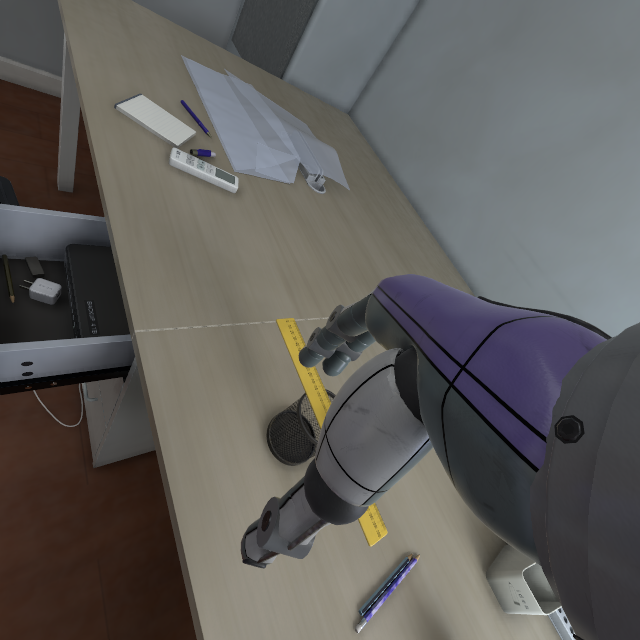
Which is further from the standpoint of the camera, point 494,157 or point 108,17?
point 494,157

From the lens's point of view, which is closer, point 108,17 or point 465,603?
point 465,603

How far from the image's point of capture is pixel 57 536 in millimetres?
848

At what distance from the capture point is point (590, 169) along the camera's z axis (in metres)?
1.02

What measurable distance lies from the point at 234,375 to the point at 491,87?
139.2 cm

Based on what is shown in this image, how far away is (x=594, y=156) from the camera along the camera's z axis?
1015 mm

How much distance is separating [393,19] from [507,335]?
74.30 inches

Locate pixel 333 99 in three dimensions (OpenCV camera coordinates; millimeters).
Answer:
(66, -1075, 1625)

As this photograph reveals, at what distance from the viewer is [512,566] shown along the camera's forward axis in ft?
1.83

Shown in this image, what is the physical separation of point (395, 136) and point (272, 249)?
3.701 feet

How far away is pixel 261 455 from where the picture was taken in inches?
18.71

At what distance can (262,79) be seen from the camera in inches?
51.57

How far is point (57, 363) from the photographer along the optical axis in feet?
1.64

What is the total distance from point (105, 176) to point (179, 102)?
1.372ft

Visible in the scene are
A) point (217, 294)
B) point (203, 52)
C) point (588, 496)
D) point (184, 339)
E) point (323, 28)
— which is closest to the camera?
point (588, 496)

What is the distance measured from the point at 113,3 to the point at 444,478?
1531 mm

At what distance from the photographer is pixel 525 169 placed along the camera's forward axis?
115.2 cm

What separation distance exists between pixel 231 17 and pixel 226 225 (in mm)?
1712

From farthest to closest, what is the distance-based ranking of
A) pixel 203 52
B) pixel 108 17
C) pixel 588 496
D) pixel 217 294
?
pixel 203 52, pixel 108 17, pixel 217 294, pixel 588 496

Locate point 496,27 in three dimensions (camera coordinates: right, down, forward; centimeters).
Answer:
(63.2, -104.8, 119.5)

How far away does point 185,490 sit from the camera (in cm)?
40.0

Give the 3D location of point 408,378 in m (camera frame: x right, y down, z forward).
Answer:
(0.023, 0.015, 0.086)

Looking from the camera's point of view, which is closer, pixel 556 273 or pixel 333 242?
pixel 333 242
